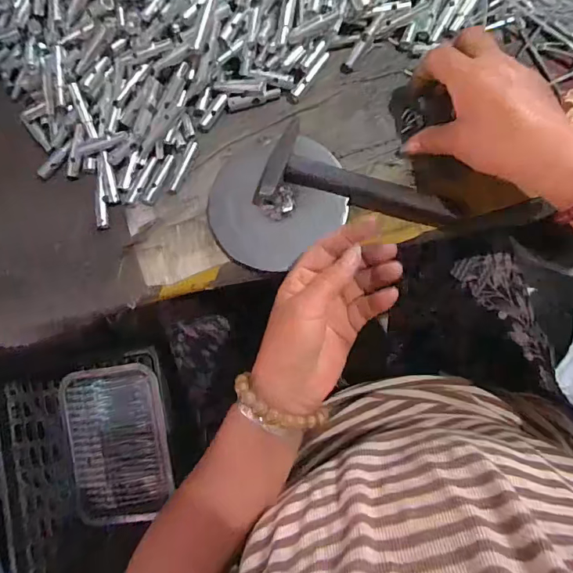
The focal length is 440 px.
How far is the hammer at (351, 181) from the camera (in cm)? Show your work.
Opposite edges: (256, 189), (456, 217)
Real size parallel to the image plane ≈ 17.6 cm
Size in pixels = √((456 − 256)² + (217 − 189)²) = 202 px
Depth = focal length × real size ÷ size in pixels = 440 × 17.6 ÷ 202 = 38.3 cm
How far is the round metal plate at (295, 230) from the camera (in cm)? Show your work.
Opposite edges: (207, 205), (348, 205)
Real size parallel to the image plane ≈ 13.0 cm
Size in pixels = 348 − 207 = 141 px
Depth = focal length × real size ÷ size in pixels = 440 × 13.0 ÷ 141 = 40.6 cm
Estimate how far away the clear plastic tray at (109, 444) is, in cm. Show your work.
Opposite edges: (104, 367), (133, 522)
Real size parallel to the image plane ≈ 27.4 cm
Size in pixels = √((133 − 104)² + (522 − 367)²) = 158 px
Depth = focal length × real size ÷ size in pixels = 440 × 27.4 ÷ 158 = 76.3 cm
